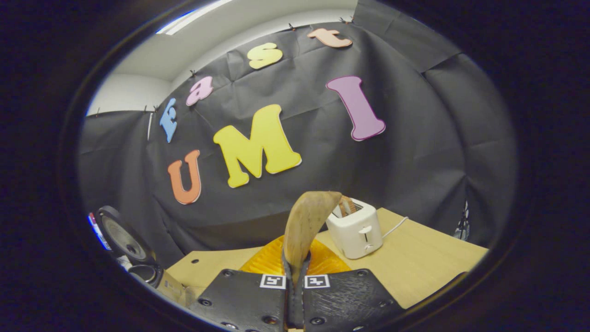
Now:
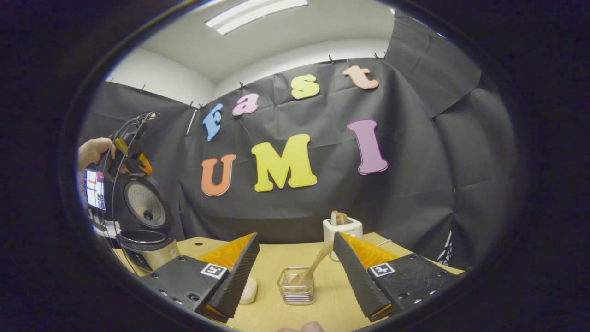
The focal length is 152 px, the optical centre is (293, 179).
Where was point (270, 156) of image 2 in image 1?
[237, 141]
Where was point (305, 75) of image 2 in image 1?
[264, 44]
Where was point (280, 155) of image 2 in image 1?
[248, 136]
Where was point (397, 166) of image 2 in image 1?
[395, 127]
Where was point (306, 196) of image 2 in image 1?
[293, 181]
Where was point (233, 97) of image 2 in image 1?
[186, 88]
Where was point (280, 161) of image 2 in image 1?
[250, 144]
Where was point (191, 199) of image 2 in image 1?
[170, 212]
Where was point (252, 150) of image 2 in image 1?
[215, 139]
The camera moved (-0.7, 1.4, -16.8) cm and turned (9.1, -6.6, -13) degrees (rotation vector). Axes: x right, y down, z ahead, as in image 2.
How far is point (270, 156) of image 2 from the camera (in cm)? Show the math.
Same point in image 1: (237, 141)
Lens distortion: too large to triangulate
Depth ≈ 84.3 cm
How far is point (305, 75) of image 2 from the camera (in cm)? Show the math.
Same point in image 1: (264, 44)
Lens distortion: too large to triangulate
Depth ≈ 87.1 cm
